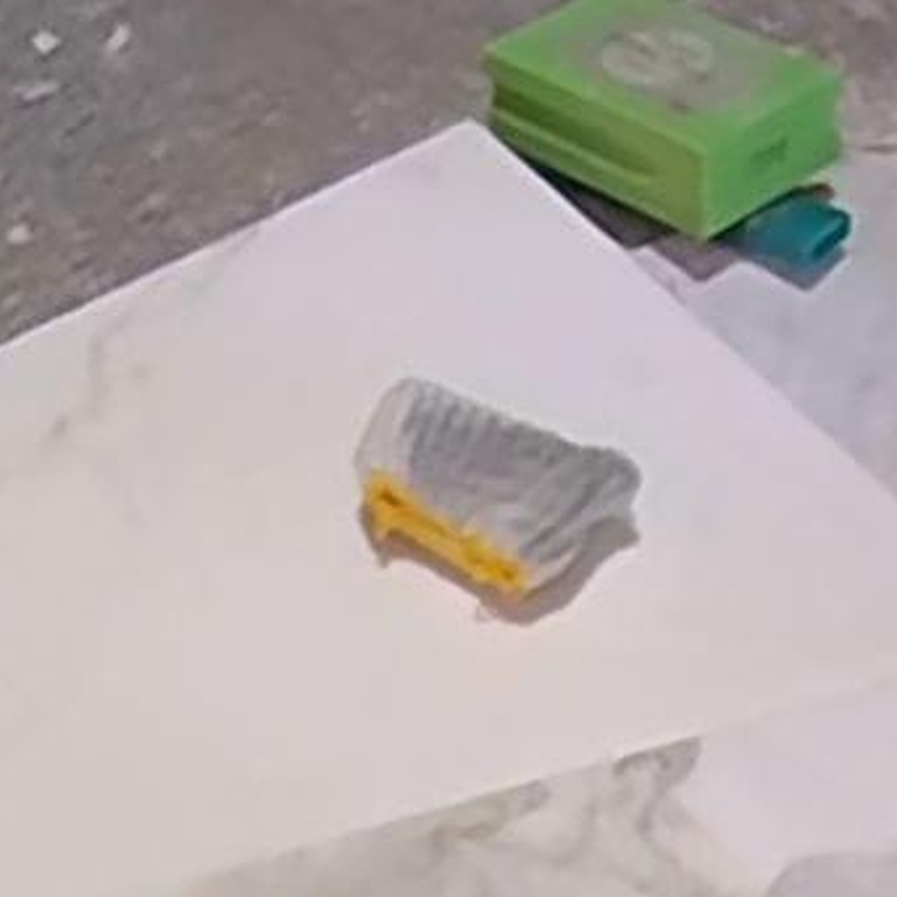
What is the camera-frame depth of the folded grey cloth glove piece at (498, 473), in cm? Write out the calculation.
Edge pixels: (368, 421), (626, 516)
True size parallel to the image plane: about 6.9 cm
Size in pixels = sqrt((626 - 368)^2 + (516 - 421)^2) = 275 px
Focal length: about 1940 px
Distance from the camera = focal length * true size / size in pixels = 1940 * 6.9 / 275 = 48.7 cm
